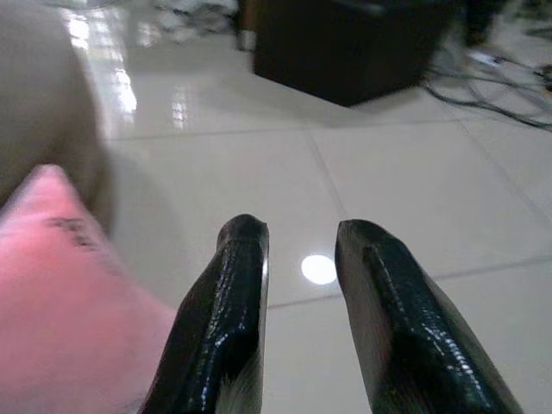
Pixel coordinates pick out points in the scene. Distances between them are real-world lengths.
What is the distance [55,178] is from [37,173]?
3.3cm

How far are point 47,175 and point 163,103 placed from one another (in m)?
0.667

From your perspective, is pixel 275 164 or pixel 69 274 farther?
pixel 275 164

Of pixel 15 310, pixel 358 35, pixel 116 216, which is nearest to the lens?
pixel 15 310

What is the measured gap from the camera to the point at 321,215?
2.708 ft

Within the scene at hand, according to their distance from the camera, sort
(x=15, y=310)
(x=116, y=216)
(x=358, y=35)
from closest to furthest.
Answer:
1. (x=15, y=310)
2. (x=116, y=216)
3. (x=358, y=35)

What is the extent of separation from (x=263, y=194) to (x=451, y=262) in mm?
458

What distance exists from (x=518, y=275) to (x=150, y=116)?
3.279 ft

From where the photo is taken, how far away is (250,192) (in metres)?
0.842

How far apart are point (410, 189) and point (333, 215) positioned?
0.232m

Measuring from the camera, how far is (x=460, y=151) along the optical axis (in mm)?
1022

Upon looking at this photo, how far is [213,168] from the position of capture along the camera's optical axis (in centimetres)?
87.3

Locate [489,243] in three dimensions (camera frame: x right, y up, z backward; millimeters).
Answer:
(507, -97, -833)

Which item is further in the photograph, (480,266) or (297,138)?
(297,138)

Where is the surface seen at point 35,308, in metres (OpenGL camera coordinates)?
(-0.231, -0.102, -0.339)

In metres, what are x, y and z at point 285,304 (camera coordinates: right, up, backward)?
(0.019, -0.192, -0.669)

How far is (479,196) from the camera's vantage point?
2.998 ft

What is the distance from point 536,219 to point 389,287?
104.2cm

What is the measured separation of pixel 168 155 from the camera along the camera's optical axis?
0.882m

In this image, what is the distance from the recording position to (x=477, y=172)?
0.973 metres

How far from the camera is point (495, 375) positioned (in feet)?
0.205

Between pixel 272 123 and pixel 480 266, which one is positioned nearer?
pixel 480 266

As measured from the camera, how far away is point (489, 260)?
810 mm
